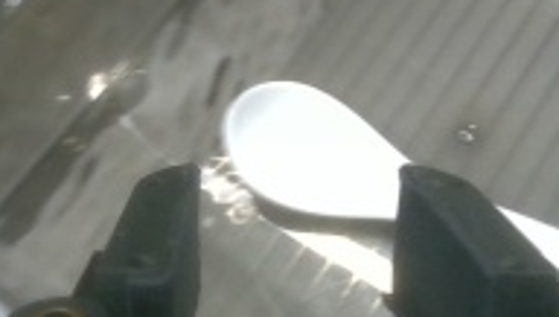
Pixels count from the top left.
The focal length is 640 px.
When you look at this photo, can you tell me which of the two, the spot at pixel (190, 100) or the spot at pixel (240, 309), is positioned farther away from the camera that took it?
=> The spot at pixel (190, 100).
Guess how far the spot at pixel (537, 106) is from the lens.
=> Approx. 9 inches.
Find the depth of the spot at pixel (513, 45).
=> Approx. 9 inches.
